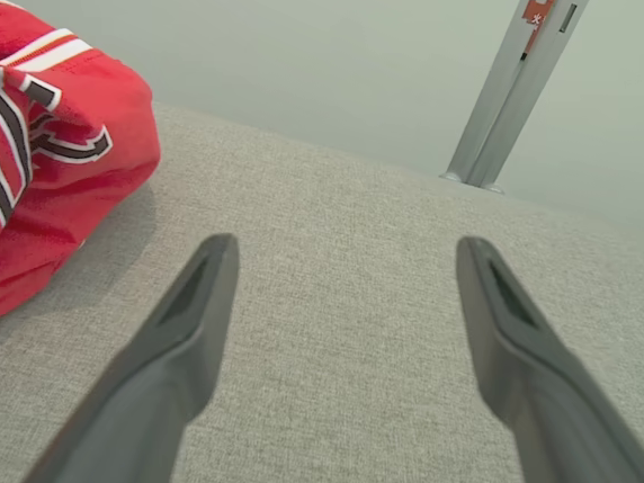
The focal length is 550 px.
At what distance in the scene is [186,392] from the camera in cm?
8.0

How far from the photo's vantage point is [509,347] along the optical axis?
0.079 meters

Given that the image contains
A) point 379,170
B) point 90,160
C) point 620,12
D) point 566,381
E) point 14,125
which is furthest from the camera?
point 620,12

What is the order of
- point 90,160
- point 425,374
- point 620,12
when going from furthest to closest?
point 620,12 > point 425,374 > point 90,160

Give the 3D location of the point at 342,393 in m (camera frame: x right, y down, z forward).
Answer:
(0.009, 0.068, 0.251)

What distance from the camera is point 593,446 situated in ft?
0.214

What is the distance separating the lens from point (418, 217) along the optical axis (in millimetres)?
392

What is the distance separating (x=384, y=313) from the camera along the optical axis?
29.7 cm

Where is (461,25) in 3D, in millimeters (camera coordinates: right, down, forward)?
(172, -269, 667)

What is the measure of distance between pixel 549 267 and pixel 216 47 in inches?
20.32

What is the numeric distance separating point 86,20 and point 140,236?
1.739 ft

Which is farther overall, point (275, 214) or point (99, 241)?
point (275, 214)

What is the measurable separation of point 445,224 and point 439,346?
5.06 inches

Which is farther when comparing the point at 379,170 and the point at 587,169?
the point at 587,169

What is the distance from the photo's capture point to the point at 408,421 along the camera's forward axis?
24.8 centimetres

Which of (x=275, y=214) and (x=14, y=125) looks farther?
(x=275, y=214)

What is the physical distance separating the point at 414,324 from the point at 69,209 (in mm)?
180

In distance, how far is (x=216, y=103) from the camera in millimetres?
750

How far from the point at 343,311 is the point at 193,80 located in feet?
1.782

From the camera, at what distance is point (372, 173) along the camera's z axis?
0.435 metres

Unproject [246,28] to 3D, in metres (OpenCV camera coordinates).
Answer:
(-0.097, -0.272, 0.690)

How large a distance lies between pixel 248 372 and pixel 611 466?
19.9cm

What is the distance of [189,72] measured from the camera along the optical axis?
0.729 m
